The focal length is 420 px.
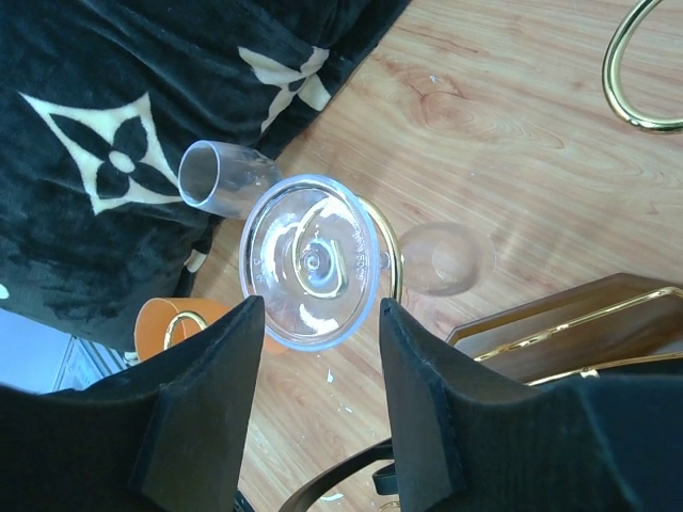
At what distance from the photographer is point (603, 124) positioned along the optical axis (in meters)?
0.344

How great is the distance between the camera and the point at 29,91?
0.372 m

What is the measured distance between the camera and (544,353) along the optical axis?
34.8cm

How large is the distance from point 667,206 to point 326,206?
304mm

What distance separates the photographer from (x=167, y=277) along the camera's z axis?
55.8 cm

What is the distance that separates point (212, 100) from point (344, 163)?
16.0 cm

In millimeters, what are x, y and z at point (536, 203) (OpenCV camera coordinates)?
(178, -45, 371)

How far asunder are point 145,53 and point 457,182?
0.314 metres

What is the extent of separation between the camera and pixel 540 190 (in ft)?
1.212

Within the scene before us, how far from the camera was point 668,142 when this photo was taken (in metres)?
0.320

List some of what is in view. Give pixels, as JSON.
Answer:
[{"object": "wine glass", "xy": [310, 261]}]

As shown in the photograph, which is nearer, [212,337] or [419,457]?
[419,457]

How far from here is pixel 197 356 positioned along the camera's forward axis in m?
0.091

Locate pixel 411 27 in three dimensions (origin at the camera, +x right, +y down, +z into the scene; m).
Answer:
(0.080, -0.246, 0.449)

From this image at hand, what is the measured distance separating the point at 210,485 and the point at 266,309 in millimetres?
90

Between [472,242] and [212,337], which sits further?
[472,242]

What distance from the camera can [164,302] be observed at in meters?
0.415

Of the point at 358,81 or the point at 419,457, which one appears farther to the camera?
the point at 358,81
